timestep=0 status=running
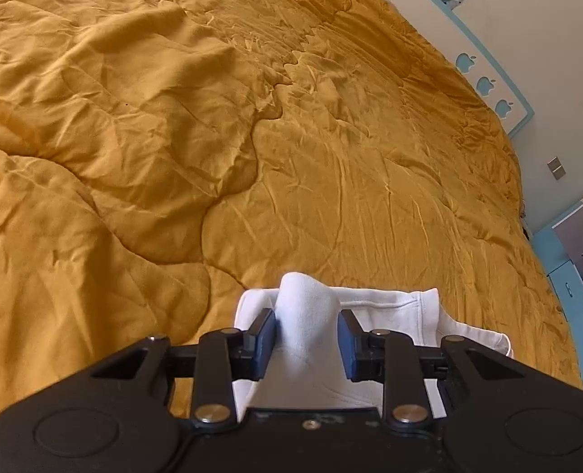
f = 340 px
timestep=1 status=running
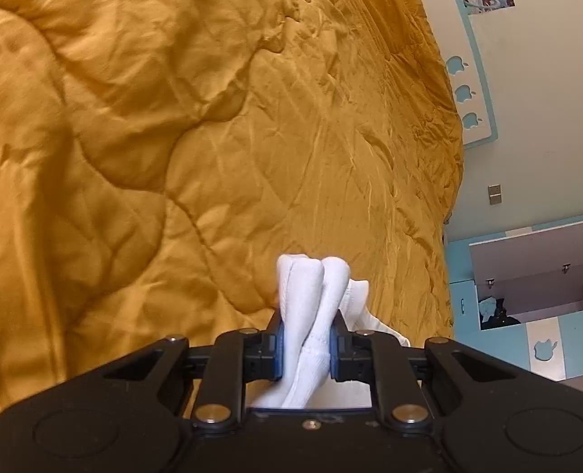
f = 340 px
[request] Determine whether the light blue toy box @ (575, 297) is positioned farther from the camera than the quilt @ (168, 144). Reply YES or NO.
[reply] YES
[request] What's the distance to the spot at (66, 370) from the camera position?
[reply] 3.6 inches
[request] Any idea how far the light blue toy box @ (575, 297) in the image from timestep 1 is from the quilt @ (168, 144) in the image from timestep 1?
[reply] 107.3 inches
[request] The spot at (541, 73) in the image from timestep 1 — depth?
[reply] 49.8 inches
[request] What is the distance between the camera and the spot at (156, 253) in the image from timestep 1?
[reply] 5.8 inches
